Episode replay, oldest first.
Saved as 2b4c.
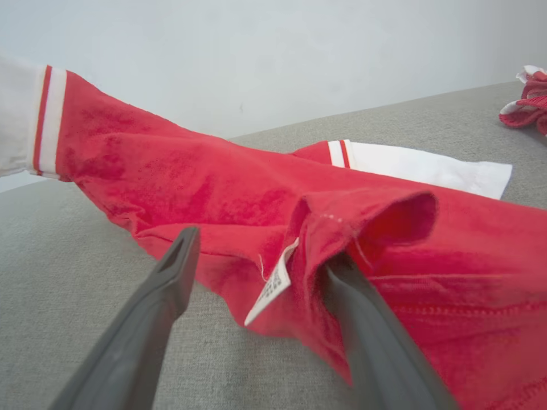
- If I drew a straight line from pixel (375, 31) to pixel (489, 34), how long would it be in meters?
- 0.196 m.
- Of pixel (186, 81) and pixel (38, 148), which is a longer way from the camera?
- Pixel (186, 81).
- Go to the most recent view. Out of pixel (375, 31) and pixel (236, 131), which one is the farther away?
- Pixel (236, 131).
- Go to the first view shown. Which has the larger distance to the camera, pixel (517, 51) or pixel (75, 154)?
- Pixel (517, 51).
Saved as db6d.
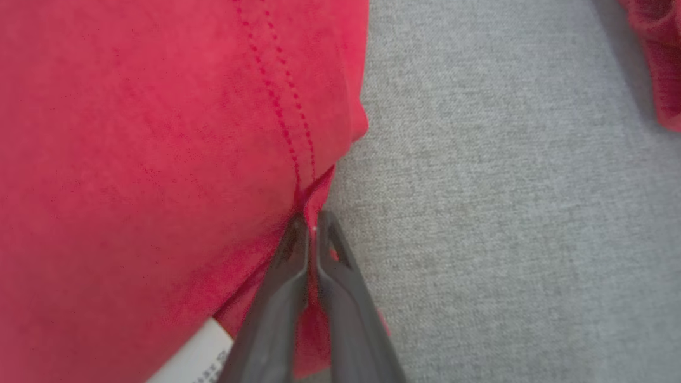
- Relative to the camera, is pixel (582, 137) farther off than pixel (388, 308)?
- Yep.
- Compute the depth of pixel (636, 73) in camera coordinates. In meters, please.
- 0.129 m.
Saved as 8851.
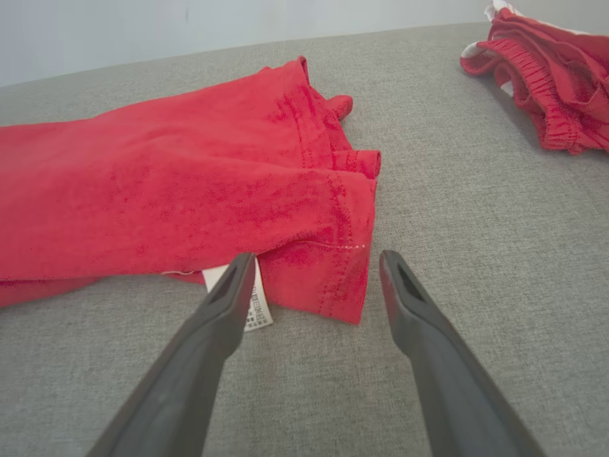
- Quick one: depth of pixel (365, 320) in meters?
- 0.139 m.
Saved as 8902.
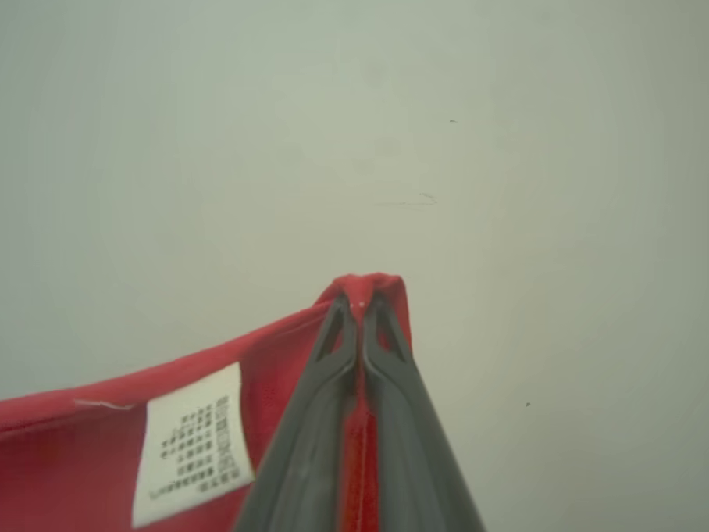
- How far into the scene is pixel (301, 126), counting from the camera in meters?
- 0.567 m.
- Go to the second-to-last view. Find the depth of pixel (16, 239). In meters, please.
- 0.142 m.
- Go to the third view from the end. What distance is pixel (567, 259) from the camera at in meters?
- 0.105 m.
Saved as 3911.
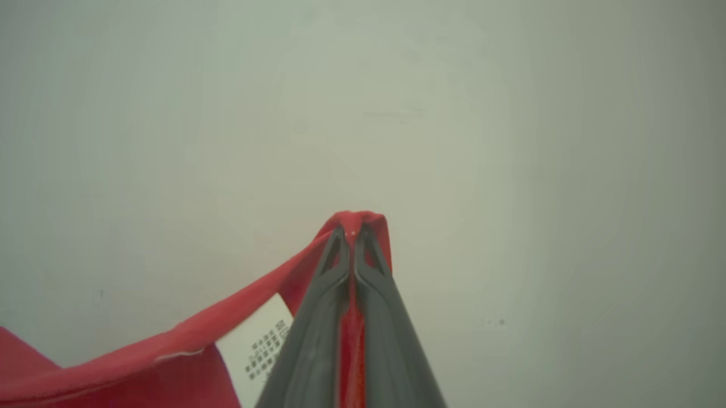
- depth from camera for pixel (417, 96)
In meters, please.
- 0.391 m.
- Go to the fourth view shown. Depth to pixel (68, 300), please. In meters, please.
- 0.594 m.
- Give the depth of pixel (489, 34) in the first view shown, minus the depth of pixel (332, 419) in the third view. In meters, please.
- 0.367 m.
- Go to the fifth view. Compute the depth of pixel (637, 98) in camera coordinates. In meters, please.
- 0.374 m.
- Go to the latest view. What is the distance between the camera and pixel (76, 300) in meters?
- 0.403 m.
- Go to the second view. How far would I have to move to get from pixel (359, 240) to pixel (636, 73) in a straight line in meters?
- 0.134 m.
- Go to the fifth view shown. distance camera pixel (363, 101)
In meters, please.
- 0.394 m.
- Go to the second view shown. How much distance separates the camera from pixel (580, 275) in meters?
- 0.104 m.
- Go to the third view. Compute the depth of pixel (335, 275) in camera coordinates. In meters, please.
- 0.140 m.
